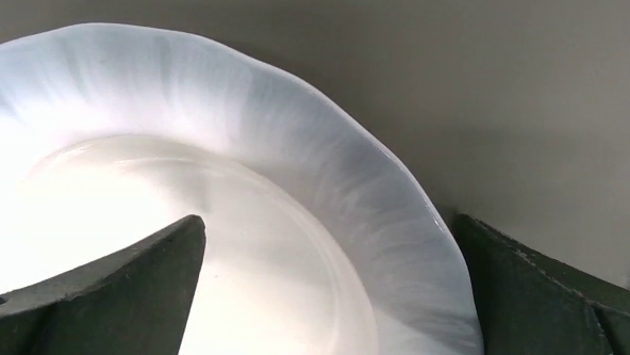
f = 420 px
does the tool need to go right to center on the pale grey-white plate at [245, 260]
no
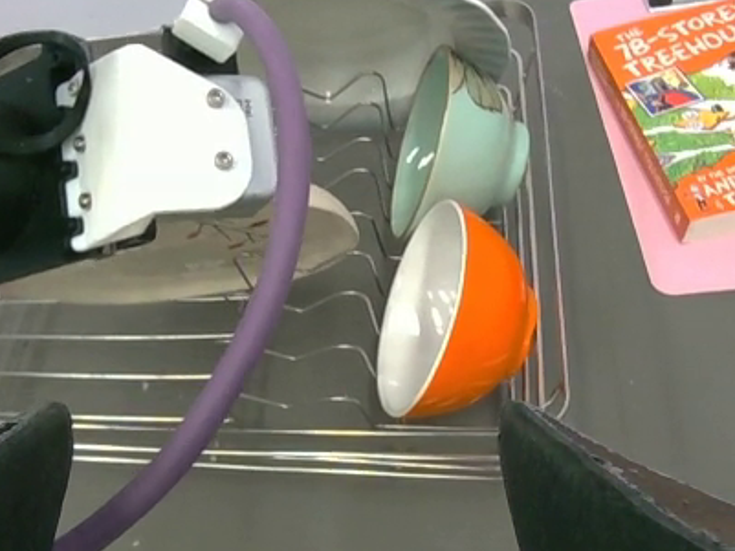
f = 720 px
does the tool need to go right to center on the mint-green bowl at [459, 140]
yes
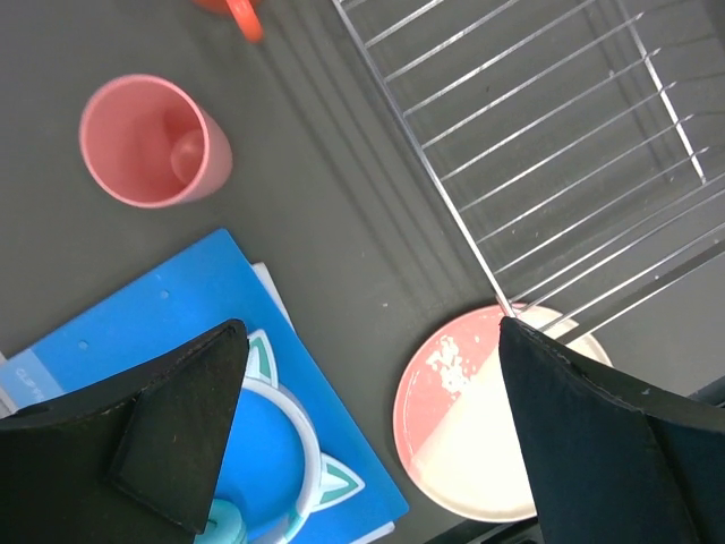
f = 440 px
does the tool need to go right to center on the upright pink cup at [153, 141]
no
